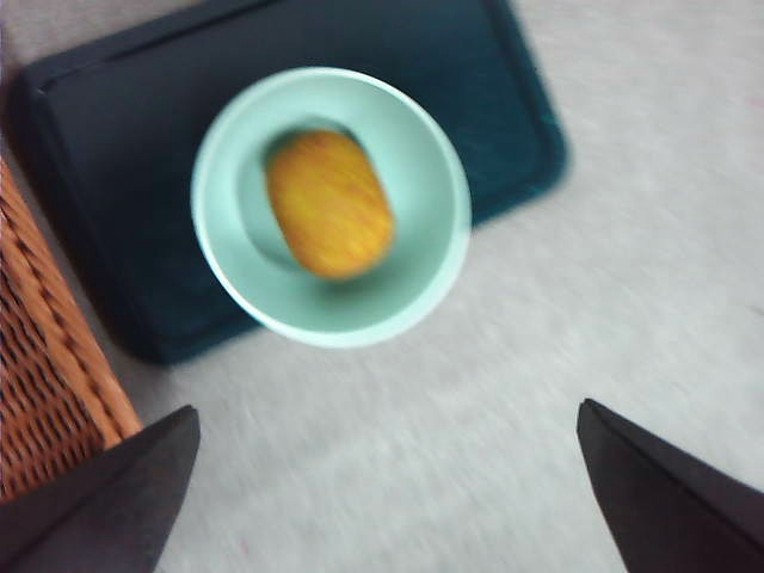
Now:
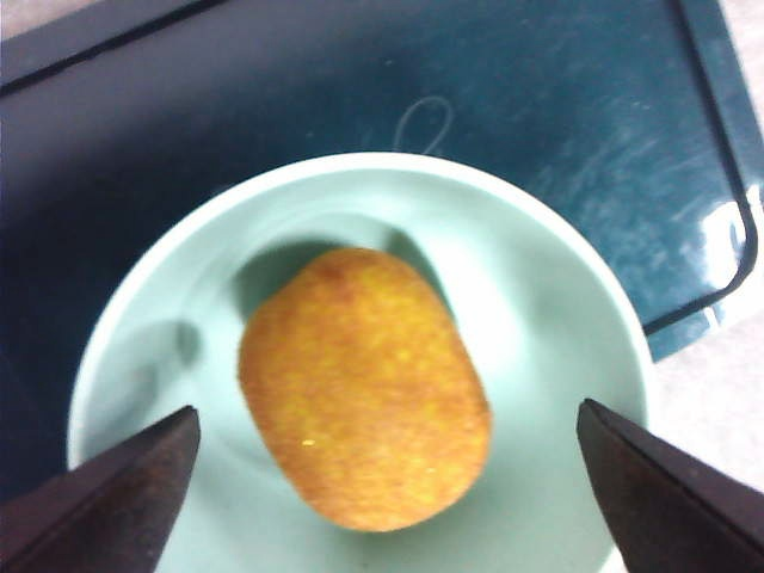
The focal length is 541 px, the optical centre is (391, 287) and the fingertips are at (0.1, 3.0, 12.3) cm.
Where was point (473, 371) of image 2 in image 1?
[381, 191]
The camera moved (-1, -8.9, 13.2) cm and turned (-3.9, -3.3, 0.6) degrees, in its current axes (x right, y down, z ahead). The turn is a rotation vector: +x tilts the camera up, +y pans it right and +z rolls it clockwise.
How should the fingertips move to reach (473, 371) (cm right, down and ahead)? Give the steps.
In image 1: (381, 191)
Lens distortion: small
Corrected for the turn = (381, 191) rotated by (3.9, 3.3, -0.6) degrees = (411, 152)
Parallax in y = 152 - 371 = -219 px
Pixels from centre = 152 - 287 = -135 px
Depth = (focal length * move down - pixels from centre * move ahead) / parallax = (541 * (-8.9) - (-135) * 13.2) / (-219) = (-4814.9 - (-1782)) / (-219) = -3032.9 / (-219) = 13.8 cm
Right of the camera = (x - centre x) * depth / focal length = (473 - 391) * 13.8 / 541 = 2.1 cm
Down from the camera = (y - centre y) * depth / focal length = (371 - 287) * 13.8 / 541 = 2.1 cm
Offset = (right, down, depth) - fingertips = (2.1, 2.1, 13.8) - (0.1, 3.0, 12.3) = (2.0, -0.9, 1.5) cm
Is that point where the fingertips would close? no
